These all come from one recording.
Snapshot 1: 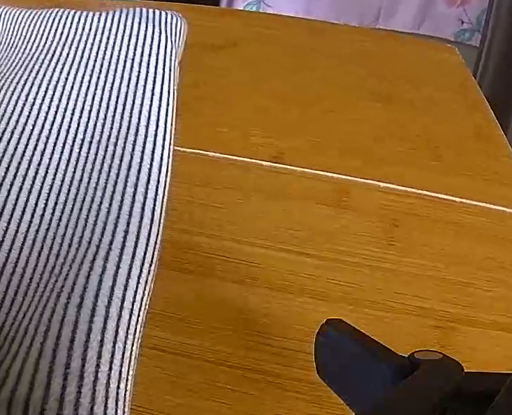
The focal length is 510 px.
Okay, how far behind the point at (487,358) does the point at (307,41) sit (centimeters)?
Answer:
23.5 centimeters.
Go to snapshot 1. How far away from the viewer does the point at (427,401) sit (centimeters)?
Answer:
Depth: 7.7 centimeters.
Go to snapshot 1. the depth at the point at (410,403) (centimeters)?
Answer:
About 7.7 centimeters.
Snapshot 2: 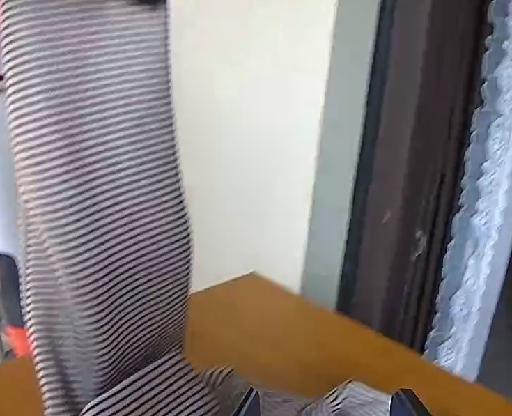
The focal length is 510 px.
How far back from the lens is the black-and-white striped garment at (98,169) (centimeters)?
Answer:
The black-and-white striped garment at (98,169) sits about 20.6 centimeters away.
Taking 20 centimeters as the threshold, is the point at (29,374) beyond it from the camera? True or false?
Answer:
True.
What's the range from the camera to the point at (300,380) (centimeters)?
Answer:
Close to 34.0 centimeters.
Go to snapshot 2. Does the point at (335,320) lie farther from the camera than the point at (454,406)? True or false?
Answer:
True.
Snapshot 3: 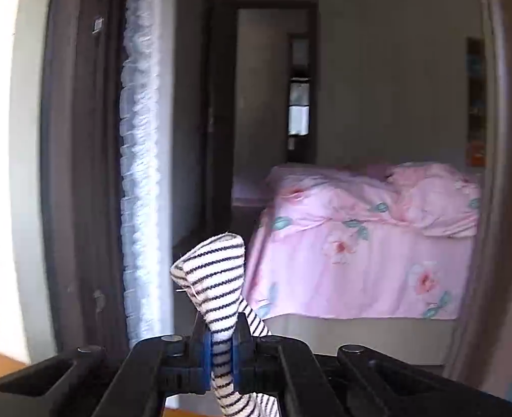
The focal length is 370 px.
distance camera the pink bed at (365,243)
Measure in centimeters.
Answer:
106.8 centimeters.
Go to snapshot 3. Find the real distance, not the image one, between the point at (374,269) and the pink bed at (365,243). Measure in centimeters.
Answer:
Just about 8.5 centimeters.
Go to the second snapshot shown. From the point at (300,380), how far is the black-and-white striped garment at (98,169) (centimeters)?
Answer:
My estimate is 21.1 centimeters.
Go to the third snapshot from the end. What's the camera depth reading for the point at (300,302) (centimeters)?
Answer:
The camera is 19.1 centimeters from the point at (300,302).
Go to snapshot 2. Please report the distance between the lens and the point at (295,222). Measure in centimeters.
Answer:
Estimated at 57.3 centimeters.
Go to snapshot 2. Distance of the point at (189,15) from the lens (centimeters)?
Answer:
62.4 centimeters from the camera.
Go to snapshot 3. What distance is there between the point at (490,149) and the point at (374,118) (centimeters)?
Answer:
That's roughly 237.9 centimeters.
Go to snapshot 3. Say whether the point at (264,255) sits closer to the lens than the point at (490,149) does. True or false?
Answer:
False.
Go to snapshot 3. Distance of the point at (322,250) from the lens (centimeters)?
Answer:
Its depth is about 108.1 centimeters.
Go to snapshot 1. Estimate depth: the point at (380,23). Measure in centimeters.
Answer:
I'd estimate 120.4 centimeters.
